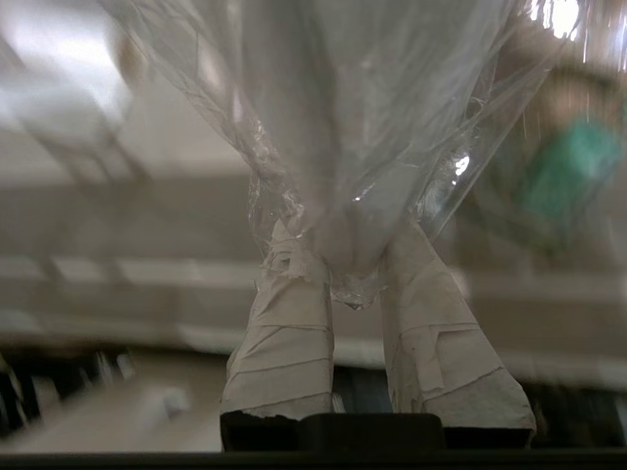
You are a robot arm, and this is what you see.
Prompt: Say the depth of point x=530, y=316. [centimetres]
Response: Depth: 28.8 centimetres.

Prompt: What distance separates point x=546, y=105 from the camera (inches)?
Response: Somewhere near 10.5 inches.

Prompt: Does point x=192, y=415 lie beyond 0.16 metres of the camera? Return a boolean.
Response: true

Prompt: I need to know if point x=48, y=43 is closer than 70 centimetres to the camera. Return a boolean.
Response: true

